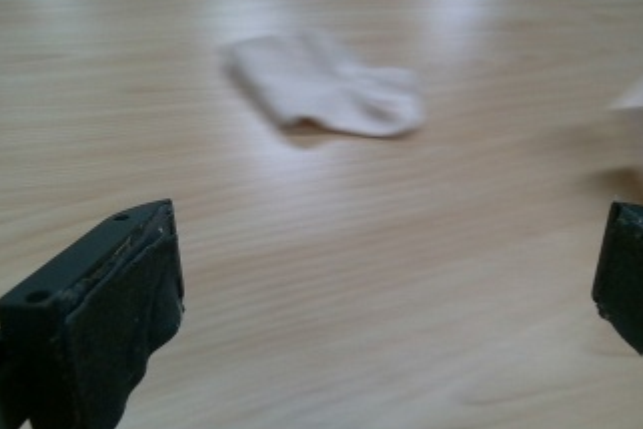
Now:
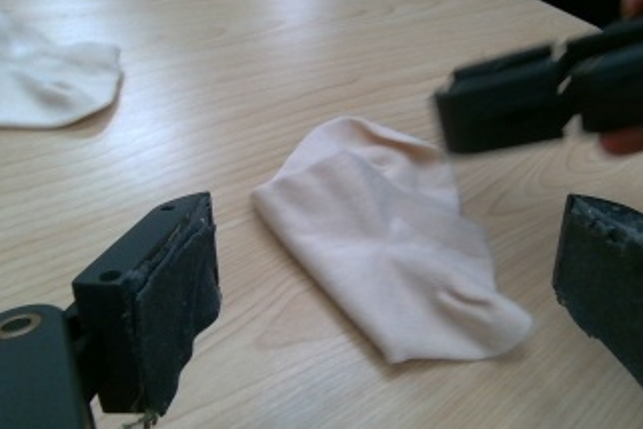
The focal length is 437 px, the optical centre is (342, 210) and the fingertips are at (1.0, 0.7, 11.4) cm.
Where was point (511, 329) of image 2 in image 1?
out of view
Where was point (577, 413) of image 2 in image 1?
out of view
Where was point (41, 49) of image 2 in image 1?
[359, 70]
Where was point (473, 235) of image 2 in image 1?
out of view
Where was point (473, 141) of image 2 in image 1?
out of view
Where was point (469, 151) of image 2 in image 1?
out of view
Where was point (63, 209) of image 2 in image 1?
[406, 205]
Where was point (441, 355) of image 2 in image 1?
out of view
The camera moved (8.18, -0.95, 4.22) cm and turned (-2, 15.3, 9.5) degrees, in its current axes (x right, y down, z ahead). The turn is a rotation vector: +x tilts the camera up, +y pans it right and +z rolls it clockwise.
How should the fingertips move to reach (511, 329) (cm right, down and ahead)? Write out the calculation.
Same point in image 1: out of view, so can't triangulate
Depth by eye ≈ 15.6 cm
Right of the camera = (x − centre x) × depth / focal length = (511 − 342) × 15.6 / 437 = 6.0 cm
Down from the camera = (y − centre y) × depth / focal length = (329 − 210) × 15.6 / 437 = 4.2 cm
Offset = (right, down, depth) − fingertips = (6.0, 4.2, 15.6) − (1.0, 0.7, 11.4) = (5.0, 3.5, 4.2) cm
Between the fingers? no
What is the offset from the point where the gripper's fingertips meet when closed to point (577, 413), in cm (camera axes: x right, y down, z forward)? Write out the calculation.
Same point in image 1: out of view, so can't triangulate
Depth by eye ≈ 14.6 cm
Right of the camera ≈ 8.0 cm
Down from the camera ≈ 6.9 cm
Offset = (right, down, depth) − fingertips = (8.0, 6.9, 14.6) − (1.0, 0.7, 11.4) = (7.0, 6.2, 3.2) cm
Between the fingers? no
